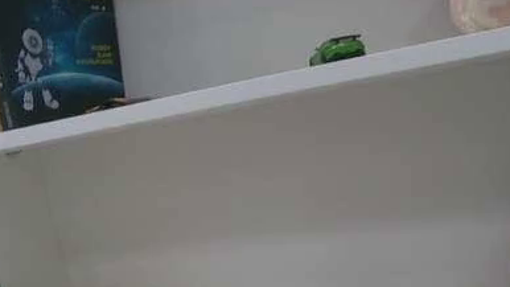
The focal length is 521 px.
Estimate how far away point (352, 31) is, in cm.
65.8
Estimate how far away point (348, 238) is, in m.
0.71
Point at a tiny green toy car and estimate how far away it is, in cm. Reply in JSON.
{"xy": [337, 51], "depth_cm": 45.4}
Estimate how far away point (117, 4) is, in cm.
73.9
